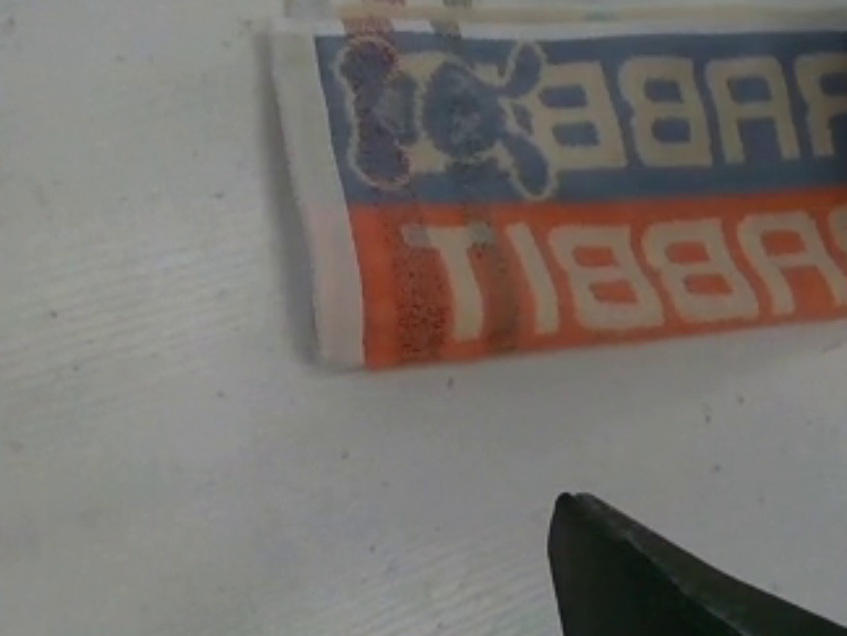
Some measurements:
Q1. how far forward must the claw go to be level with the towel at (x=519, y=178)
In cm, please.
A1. Looks like 19.5cm.

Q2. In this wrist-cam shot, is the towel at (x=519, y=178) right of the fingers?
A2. Yes.

